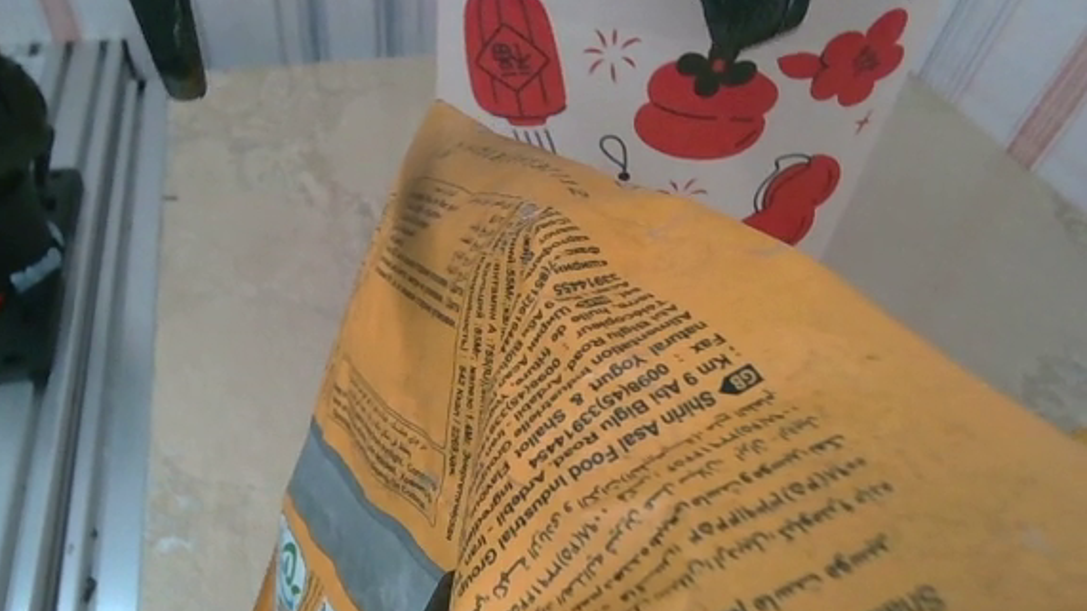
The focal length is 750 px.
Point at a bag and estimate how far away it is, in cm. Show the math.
Location: (573, 46)
Edges: (438, 79), (903, 79)
Span in pixels = 903 - 438 = 465 px
Physical span ≈ 19.5 cm
Depth = focal length × physical span / span in pixels = 750 × 19.5 / 465 = 31.5 cm
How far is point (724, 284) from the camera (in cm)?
6.8
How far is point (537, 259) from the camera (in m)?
0.09
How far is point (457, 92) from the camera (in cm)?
33.7
